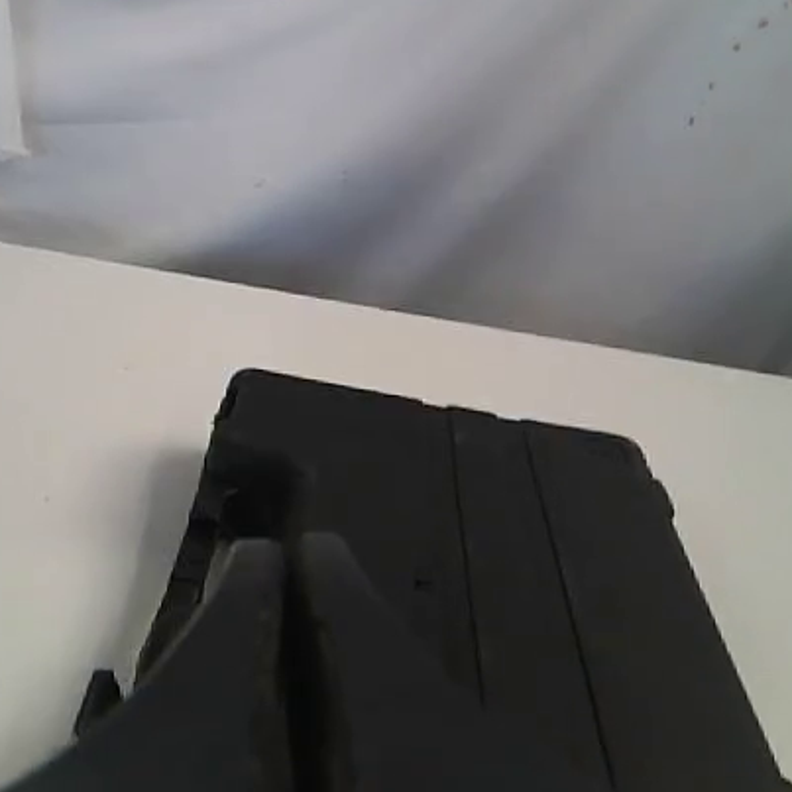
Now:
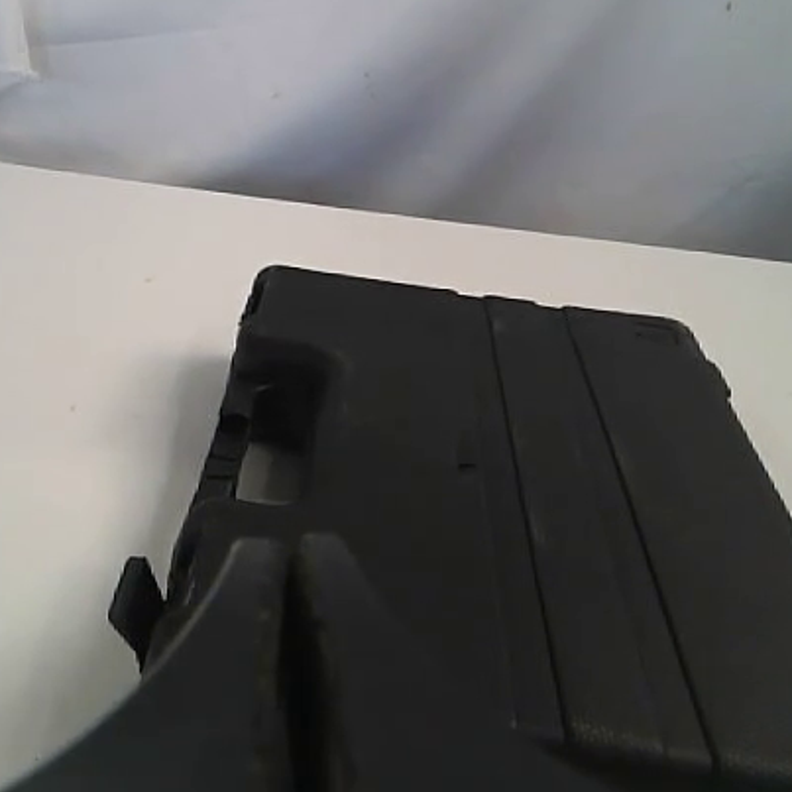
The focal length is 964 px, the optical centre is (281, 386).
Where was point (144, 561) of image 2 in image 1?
[110, 673]
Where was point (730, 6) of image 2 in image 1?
[690, 122]
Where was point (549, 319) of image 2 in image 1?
[508, 432]
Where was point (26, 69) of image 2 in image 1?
[19, 148]
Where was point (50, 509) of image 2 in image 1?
[19, 608]
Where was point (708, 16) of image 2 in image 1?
[670, 131]
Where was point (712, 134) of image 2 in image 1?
[672, 239]
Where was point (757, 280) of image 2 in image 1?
[708, 387]
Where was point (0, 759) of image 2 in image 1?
out of view
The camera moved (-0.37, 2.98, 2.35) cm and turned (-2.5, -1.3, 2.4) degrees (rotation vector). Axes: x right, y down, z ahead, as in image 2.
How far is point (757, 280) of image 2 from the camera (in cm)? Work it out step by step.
Same point in image 1: (708, 387)
Lens distortion: small
Without the rotation = (708, 387) rotated by (2.5, 1.3, -2.4) degrees = (734, 326)
Parallax in y = 326 - 280 = 46 px
Pixels from centre = 326 - 386 = -60 px
Depth = (focal length * move down - pixels from centre * move ahead) / parallax = (964 * 2.98 - (-60) * 2.35) / 46 = (2872.72 - (-141)) / 46 = 3013.72 / 46 = 65.5 cm
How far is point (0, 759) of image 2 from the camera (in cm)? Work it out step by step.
Same point in image 1: out of view, so can't triangulate
Depth by eye ~ 29.9 cm
